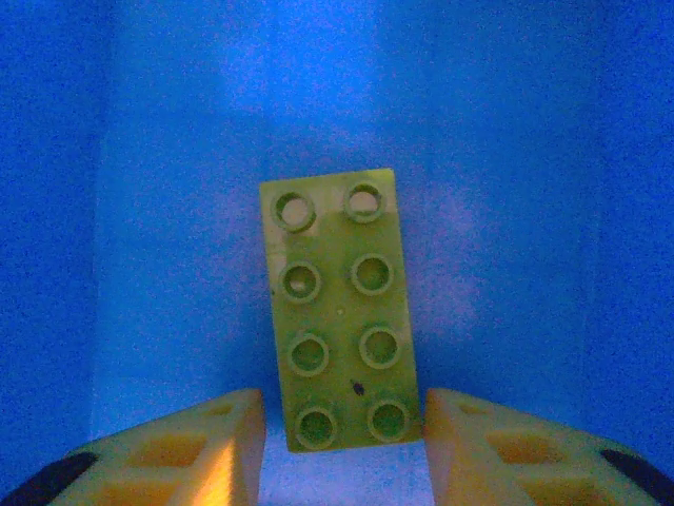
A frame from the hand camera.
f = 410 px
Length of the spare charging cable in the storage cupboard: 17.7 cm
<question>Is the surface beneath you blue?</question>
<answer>Yes, the surface is blue.</answer>
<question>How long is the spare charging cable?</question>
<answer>The spare charging cable is 17.7 cm long.</answer>
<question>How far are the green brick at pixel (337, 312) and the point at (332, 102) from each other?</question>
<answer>52 mm</answer>
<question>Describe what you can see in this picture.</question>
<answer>A green toy brick with eight round studs lies on a blue surface, with the tips of two yellowish gripper fingers at the bottom of the view.</answer>
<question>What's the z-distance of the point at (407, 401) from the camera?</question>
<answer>88 mm</answer>
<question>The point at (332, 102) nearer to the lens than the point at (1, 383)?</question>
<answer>No</answer>
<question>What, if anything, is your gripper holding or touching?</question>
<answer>Possibly touching a green toy brick.</answer>
